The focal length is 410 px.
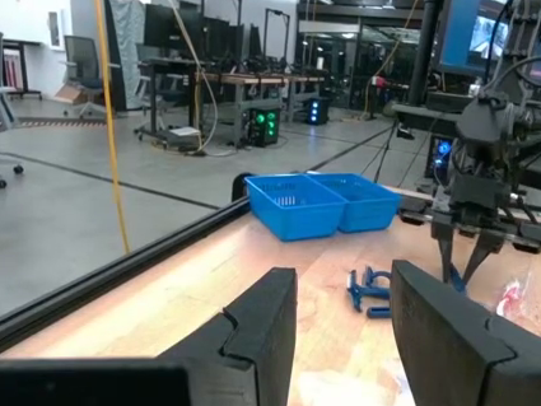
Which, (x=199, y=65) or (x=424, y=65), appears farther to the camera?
(x=199, y=65)

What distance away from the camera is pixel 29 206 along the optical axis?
9.175 ft

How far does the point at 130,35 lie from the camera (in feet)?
14.796

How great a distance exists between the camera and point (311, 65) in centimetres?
504.9

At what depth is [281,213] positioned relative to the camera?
1.876 ft

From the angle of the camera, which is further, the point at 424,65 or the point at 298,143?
the point at 298,143

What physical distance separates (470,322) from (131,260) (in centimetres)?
46.2

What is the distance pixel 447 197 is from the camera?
0.523 metres

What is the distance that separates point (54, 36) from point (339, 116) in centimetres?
350.7

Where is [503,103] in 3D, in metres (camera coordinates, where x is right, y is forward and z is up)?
(0.269, 0.454, 0.115)

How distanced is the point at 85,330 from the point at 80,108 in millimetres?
5497

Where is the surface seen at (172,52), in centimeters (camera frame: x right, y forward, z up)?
(-97.7, 422.0, 151.0)

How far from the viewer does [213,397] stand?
42mm

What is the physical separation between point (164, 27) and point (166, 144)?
1.150 meters

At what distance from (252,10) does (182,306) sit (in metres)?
5.041

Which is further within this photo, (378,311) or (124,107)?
(124,107)

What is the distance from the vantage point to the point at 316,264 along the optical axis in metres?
0.533

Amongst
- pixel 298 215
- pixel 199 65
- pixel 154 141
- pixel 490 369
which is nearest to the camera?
pixel 490 369

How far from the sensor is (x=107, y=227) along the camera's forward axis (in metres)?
2.573

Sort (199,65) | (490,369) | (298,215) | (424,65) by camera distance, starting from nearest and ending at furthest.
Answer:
1. (490,369)
2. (298,215)
3. (424,65)
4. (199,65)

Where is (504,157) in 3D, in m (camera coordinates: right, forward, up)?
(0.279, 0.468, 0.055)

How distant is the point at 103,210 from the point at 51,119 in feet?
9.387

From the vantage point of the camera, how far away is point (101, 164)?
3.740 metres
